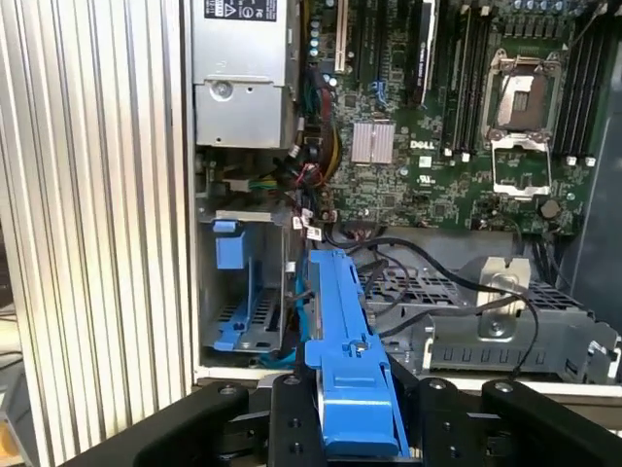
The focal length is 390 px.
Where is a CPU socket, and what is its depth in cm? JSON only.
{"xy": [523, 85], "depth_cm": 41.3}
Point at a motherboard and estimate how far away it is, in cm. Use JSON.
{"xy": [469, 106], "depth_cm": 41.9}
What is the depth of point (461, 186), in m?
0.442
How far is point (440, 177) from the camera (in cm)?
44.1
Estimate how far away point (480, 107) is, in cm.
41.8
